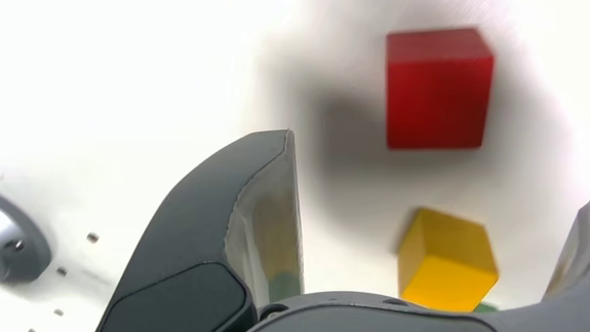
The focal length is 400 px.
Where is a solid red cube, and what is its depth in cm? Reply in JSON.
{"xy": [439, 70], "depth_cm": 15.1}
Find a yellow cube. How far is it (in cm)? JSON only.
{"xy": [446, 263], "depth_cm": 20.7}
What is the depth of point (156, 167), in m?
0.260
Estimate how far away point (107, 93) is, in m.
0.235
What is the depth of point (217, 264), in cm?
7.4
